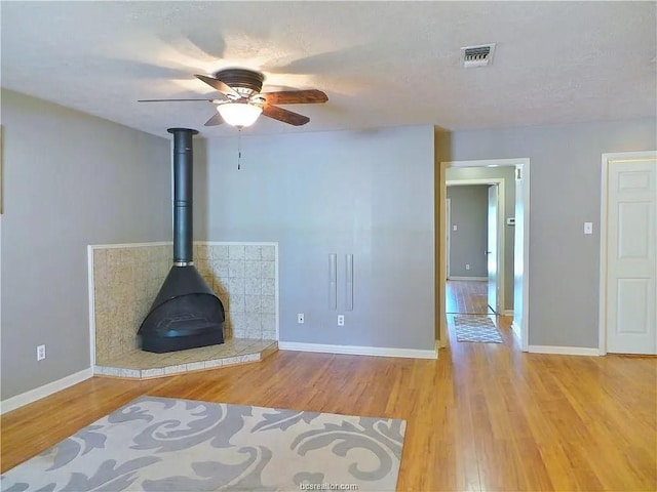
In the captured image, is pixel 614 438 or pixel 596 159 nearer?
pixel 614 438

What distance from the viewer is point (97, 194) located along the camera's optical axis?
3.96m

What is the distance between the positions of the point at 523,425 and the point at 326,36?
272 cm

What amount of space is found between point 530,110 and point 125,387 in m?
4.27

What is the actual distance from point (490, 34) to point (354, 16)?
746mm

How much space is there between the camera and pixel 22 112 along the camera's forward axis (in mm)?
3229

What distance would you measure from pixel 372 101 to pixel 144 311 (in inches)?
126

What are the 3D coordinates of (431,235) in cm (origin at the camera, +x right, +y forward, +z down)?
(106, 439, -11)

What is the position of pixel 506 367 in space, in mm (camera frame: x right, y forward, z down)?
(1696, 4070, 1159)

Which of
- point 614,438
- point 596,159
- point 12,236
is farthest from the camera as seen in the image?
point 596,159

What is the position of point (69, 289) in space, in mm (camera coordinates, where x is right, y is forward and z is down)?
(-2223, 3666, 374)

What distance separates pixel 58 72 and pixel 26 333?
76.7 inches

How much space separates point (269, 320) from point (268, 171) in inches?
66.6

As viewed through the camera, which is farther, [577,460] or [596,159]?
[596,159]

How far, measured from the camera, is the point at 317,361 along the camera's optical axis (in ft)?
14.3

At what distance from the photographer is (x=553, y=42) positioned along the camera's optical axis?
7.75ft

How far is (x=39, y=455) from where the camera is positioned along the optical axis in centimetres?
250

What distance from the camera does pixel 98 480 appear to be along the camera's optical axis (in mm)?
2256

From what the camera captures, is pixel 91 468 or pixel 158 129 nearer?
pixel 91 468

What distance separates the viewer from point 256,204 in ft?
16.0

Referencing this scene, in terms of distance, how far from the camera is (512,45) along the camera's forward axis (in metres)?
2.39

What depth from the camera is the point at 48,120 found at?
3445mm

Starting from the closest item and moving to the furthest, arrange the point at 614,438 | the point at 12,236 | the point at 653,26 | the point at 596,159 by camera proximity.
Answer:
the point at 653,26
the point at 614,438
the point at 12,236
the point at 596,159
